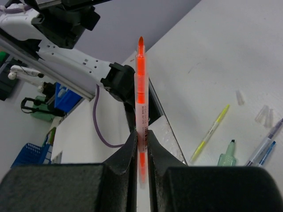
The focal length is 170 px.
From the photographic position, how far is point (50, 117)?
8.672 ft

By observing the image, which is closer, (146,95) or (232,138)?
(146,95)

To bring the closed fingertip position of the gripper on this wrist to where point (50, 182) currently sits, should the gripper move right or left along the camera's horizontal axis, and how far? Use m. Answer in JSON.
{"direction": "left", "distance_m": 0.016}

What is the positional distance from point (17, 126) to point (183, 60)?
8.465ft

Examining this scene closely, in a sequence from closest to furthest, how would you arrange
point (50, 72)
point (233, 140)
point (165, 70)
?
point (233, 140)
point (165, 70)
point (50, 72)

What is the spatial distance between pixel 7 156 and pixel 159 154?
257.7 centimetres

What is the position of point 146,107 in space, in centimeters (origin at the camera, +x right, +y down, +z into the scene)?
(0.1, -0.1, 13.1)

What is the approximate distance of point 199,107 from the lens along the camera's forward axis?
40.5cm

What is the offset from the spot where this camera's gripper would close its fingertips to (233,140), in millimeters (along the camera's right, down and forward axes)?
(164, 41, 166)

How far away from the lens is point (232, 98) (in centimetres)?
36.3

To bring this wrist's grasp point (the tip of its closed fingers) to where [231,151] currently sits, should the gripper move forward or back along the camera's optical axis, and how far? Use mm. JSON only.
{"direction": "forward", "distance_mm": 160}

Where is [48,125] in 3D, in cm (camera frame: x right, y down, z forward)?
(-148.5, 25.5, 266.7)

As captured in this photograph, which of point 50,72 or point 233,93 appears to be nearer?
point 233,93

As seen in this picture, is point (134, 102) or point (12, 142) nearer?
point (134, 102)

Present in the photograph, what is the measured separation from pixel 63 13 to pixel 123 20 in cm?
46.3

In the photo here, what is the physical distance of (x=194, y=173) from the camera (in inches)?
1.33

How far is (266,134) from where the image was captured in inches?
11.44

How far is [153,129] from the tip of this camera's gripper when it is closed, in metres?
0.315

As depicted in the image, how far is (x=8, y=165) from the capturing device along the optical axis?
1979mm

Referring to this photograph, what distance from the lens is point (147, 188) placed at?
15.28 inches

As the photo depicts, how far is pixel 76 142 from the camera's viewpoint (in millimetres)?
707

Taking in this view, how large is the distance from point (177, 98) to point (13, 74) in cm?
130.3

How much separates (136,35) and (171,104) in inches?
14.70

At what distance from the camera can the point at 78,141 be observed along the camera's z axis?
70.5 cm

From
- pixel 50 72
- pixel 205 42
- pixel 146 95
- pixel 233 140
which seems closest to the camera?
pixel 146 95

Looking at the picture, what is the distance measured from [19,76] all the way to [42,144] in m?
1.410

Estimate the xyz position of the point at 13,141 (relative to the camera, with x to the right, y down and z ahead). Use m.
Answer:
(-1.651, 0.418, 2.157)
